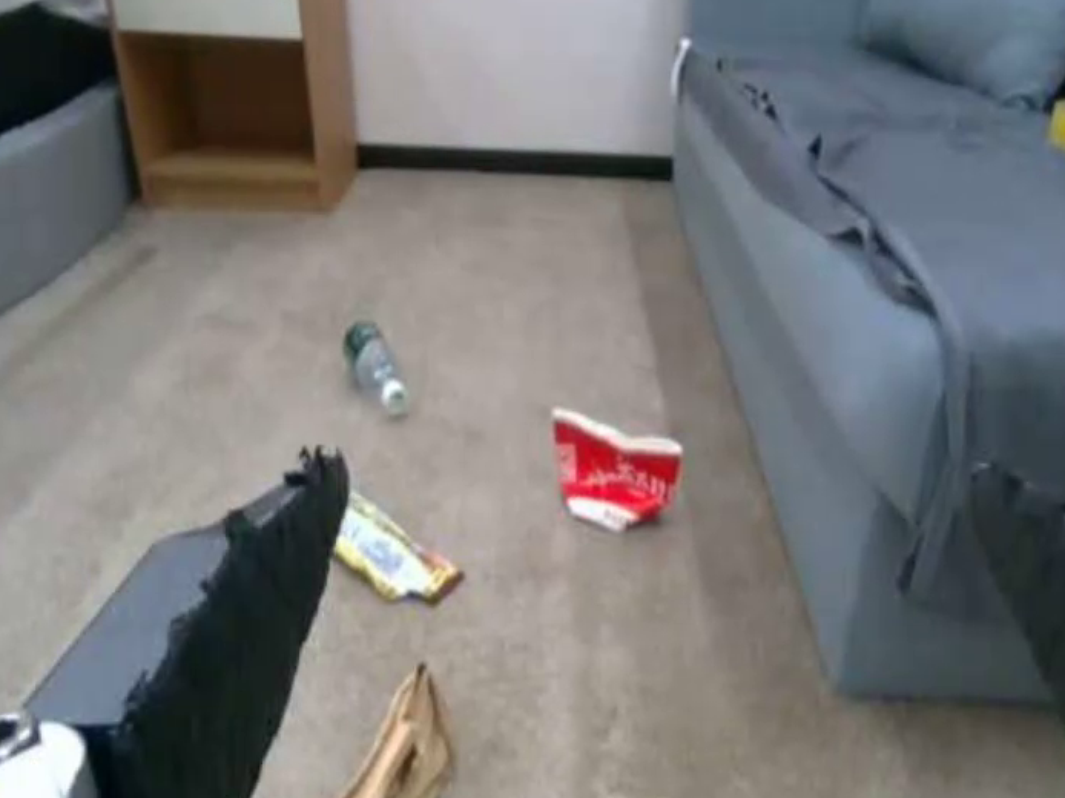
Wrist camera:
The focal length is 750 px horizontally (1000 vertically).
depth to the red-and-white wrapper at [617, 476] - 35.1 in
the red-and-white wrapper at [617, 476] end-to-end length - 5.7 in
